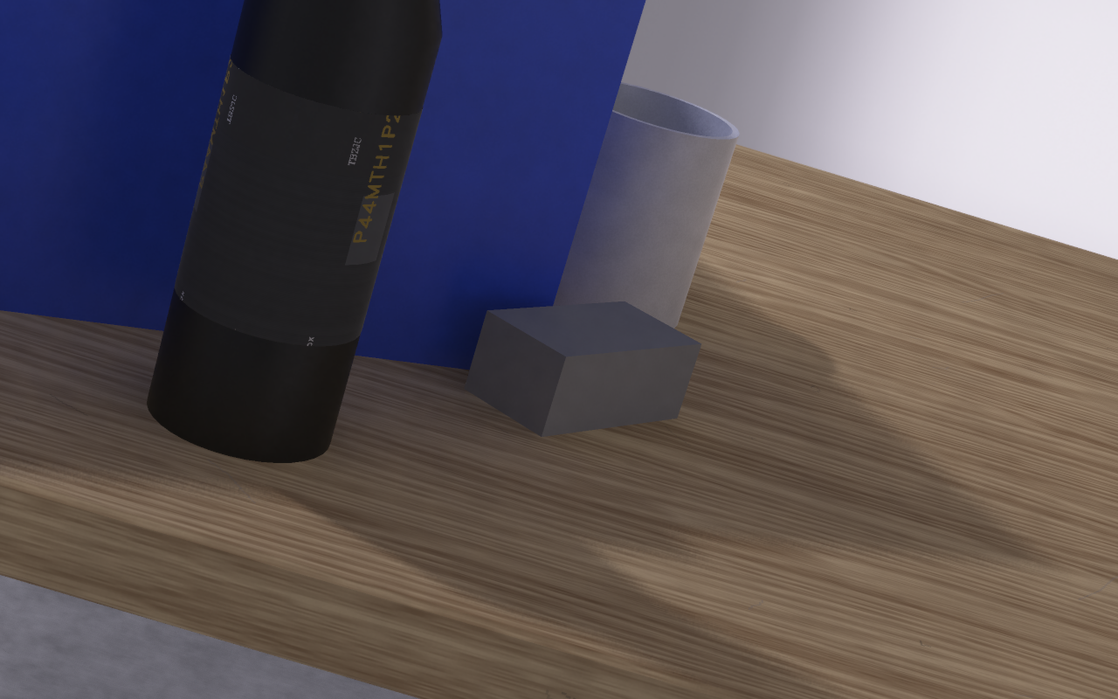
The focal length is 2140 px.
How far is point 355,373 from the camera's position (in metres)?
0.76

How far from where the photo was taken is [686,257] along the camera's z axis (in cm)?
89.6

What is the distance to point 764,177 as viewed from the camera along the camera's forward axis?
1.25m

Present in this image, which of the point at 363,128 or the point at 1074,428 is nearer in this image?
the point at 363,128

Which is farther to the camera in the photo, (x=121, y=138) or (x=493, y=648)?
(x=121, y=138)

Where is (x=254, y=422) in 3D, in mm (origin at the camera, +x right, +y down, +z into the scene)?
(-93, 22, 655)

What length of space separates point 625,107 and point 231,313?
32.8 cm

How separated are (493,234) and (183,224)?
4.49 inches

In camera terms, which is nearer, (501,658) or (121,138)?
(501,658)

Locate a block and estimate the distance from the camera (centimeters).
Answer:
[581,367], 75.0 centimeters

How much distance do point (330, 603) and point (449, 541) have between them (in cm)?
5.4

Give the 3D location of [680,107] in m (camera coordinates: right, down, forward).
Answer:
(0.053, -0.105, 0.930)

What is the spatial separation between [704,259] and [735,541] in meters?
0.34

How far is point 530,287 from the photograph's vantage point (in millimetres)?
789

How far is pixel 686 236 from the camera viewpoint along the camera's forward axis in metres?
0.89

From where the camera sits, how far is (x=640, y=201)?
87.4 centimetres

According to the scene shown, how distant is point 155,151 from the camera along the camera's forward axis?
0.71 m

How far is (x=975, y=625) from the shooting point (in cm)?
70.4
